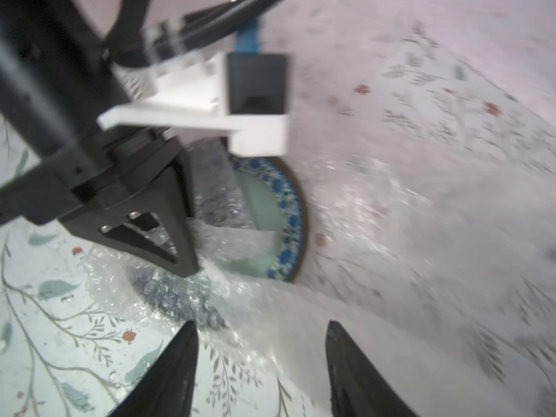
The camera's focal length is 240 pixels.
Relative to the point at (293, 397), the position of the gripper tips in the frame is higher.
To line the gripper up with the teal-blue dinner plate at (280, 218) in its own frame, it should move 1.5 centimetres right and 2.1 centimetres down.
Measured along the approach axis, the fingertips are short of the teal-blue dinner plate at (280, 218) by 12.4 centimetres.
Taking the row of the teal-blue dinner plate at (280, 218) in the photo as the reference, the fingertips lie below it.
